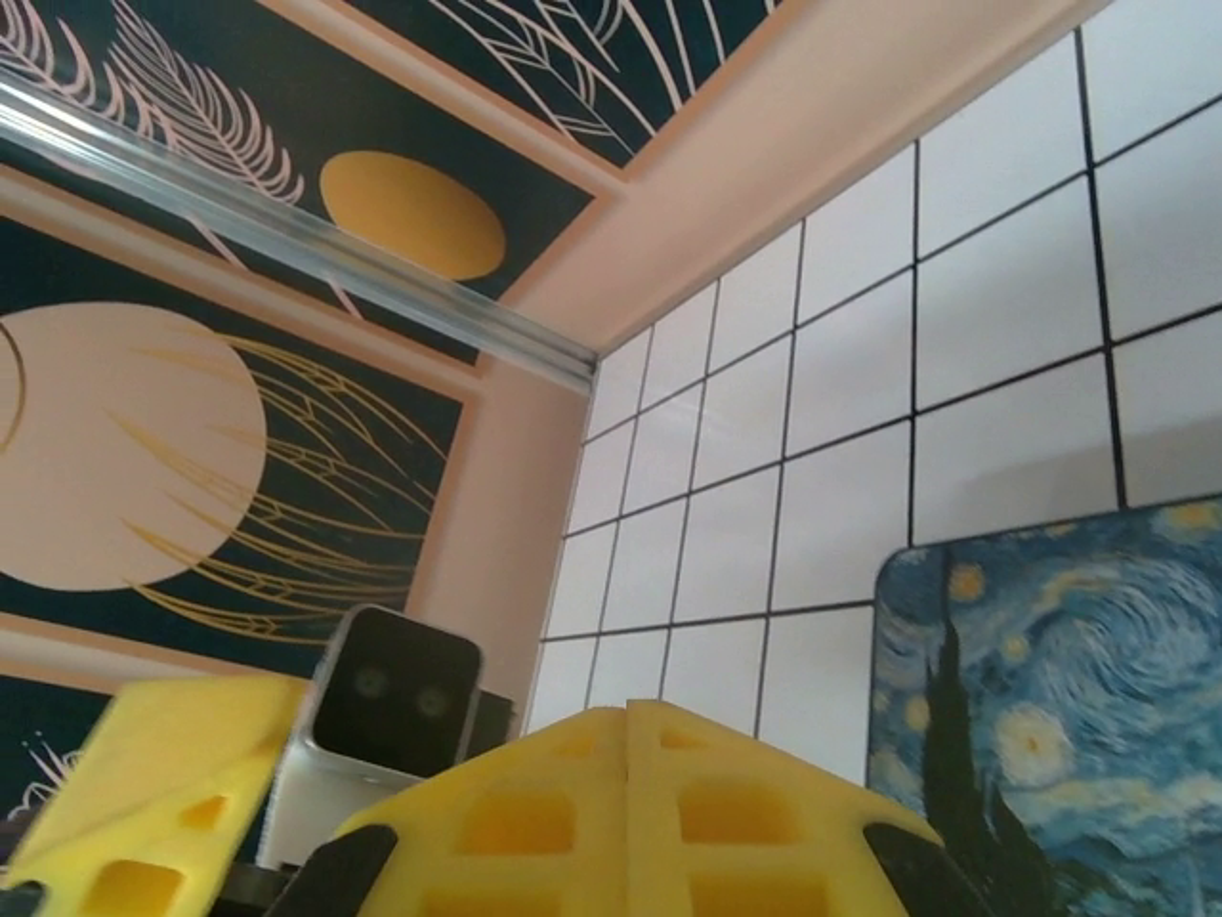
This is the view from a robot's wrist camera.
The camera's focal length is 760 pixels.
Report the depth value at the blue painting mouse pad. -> 21.8 cm
